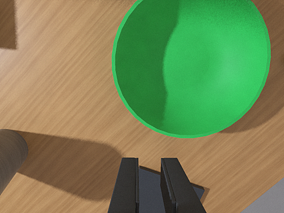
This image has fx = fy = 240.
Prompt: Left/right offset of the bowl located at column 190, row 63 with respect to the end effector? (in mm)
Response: right by 50mm

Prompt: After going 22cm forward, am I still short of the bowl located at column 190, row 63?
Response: no

